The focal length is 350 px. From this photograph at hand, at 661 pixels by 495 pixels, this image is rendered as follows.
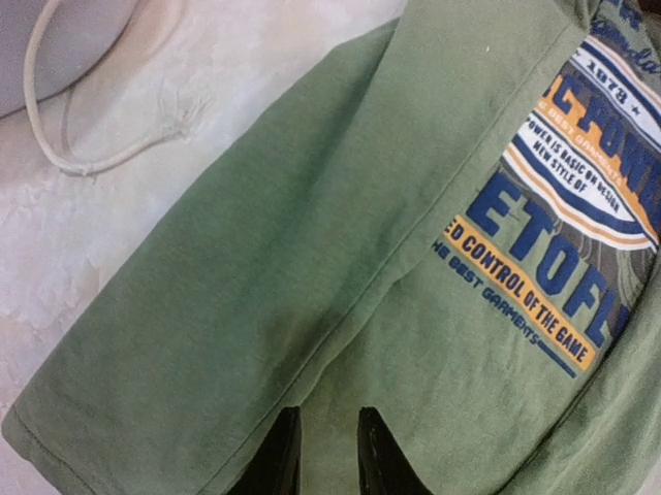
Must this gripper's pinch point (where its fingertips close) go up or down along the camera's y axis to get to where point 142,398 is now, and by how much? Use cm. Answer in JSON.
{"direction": "down", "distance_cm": 1.8}

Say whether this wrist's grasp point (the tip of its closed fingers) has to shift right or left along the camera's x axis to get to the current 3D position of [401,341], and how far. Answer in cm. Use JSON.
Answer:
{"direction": "right", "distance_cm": 2.9}

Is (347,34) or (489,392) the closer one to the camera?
(489,392)

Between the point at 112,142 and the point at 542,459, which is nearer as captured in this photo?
the point at 542,459

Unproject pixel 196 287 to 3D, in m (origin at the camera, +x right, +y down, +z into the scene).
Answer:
(-0.056, 0.019, 0.141)

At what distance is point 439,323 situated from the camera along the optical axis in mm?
137

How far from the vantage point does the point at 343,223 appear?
139 millimetres

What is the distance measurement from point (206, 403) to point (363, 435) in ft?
0.267

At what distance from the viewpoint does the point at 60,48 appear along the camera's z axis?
0.422 feet

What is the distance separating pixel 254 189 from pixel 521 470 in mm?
181

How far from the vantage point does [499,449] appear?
0.126 metres

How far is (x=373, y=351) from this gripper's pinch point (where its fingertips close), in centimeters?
4.6

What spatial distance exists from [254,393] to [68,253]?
0.392ft

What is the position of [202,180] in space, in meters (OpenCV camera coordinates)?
(-0.056, -0.027, 0.148)

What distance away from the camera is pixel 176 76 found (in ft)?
0.521

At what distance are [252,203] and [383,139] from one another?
6.2cm

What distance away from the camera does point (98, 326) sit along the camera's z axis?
0.449 ft

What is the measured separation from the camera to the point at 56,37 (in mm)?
120

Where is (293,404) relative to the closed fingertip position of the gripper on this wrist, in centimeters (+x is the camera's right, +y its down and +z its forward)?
(-1.4, 1.3, 3.9)

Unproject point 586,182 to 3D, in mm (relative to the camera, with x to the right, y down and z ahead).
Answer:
(129, -30, 141)

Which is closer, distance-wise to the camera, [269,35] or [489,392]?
[489,392]

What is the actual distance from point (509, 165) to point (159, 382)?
7.33 inches

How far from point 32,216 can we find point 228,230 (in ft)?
0.421

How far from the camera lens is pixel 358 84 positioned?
15.0 centimetres

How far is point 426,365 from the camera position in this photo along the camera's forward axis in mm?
134
